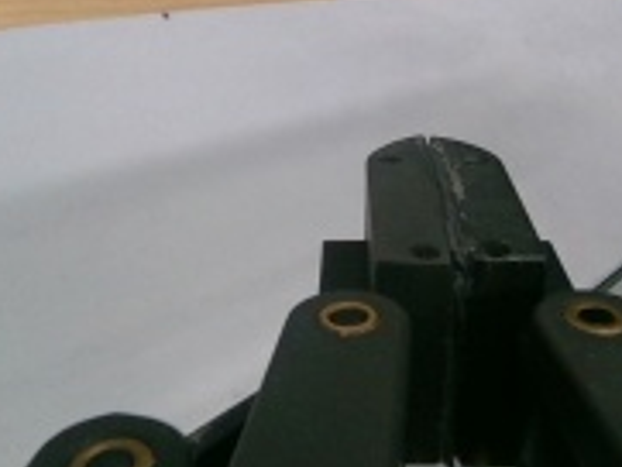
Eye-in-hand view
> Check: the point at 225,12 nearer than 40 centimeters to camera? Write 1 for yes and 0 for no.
1
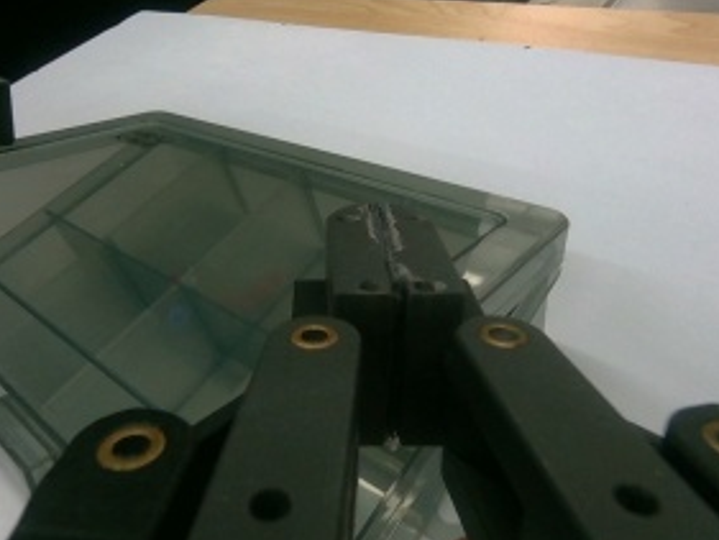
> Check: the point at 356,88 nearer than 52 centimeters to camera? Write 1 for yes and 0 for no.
1
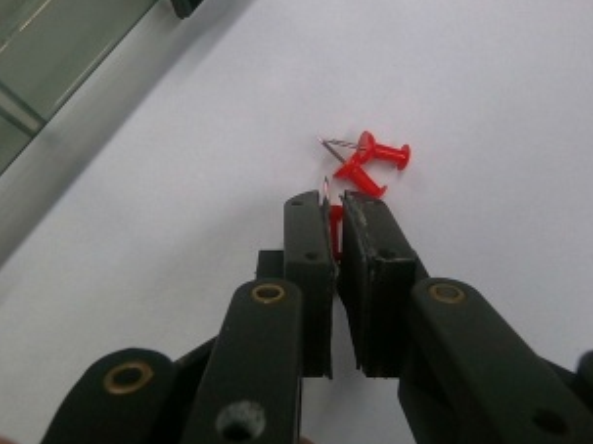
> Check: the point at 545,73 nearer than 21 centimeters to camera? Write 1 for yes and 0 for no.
1
